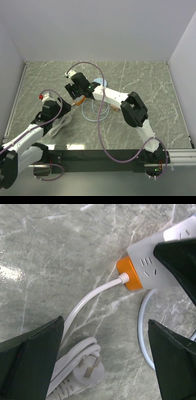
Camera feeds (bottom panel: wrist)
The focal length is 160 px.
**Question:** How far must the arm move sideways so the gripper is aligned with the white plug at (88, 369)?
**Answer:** left: 18 millimetres

